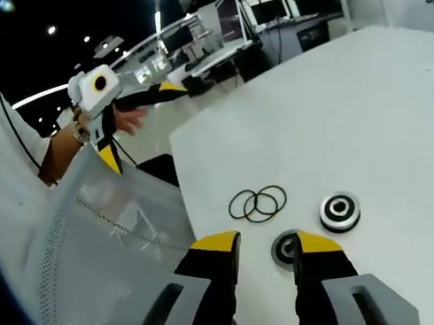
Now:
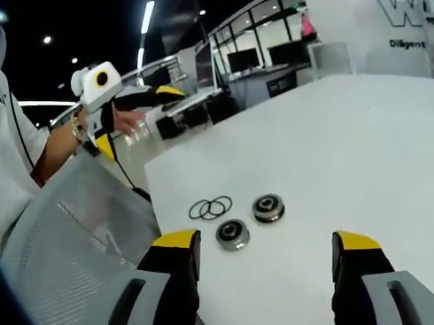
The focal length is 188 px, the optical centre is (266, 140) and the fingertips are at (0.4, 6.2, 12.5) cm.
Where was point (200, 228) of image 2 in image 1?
[244, 231]
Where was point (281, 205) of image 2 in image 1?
[357, 211]
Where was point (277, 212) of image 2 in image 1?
[353, 220]
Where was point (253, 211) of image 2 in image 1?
[322, 216]
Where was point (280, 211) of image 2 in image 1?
[356, 218]
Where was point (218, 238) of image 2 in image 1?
[275, 258]
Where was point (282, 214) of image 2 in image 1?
[358, 220]
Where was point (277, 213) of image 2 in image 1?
[353, 221]
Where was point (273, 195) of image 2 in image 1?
[346, 194]
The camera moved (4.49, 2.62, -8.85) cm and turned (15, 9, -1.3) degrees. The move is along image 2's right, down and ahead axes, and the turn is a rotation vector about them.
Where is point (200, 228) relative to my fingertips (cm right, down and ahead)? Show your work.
In image 1: (244, 231)
Lens distortion: large, but it mostly cancels out here
With the camera's turn undone = (244, 231) rotated by (-15, -9, 1.3) degrees = (202, 307)
Parallax in y = 307 - 228 = 79 px
Pixels from centre = 307 - 140 = 167 px
Depth = (focal length * move down - pixels from centre * move ahead) / parallax = (188 * 2.62 - 167 * (-8.85)) / 79 = (492.56 - (-1477.95)) / 79 = 1970.51 / 79 = 24.9 cm
Right of the camera ~ -9.9 cm
Down from the camera ~ 13.2 cm
Offset = (right, down, depth) - fingertips = (-9.9, 13.2, 24.9) - (0.4, 6.2, 12.5) = (-10.3, 7.0, 12.4) cm
Would closing now pinch that exact spot? no
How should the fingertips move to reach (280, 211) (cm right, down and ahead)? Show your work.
In image 1: (356, 218)
Lens distortion: too large to triangulate
Depth by eye ~ 23.4 cm
Right of the camera ~ 1.8 cm
Down from the camera ~ 9.3 cm
Offset = (right, down, depth) - fingertips = (1.8, 9.3, 23.4) - (0.4, 6.2, 12.5) = (1.4, 3.1, 10.9) cm
Would closing now pinch that exact spot? no
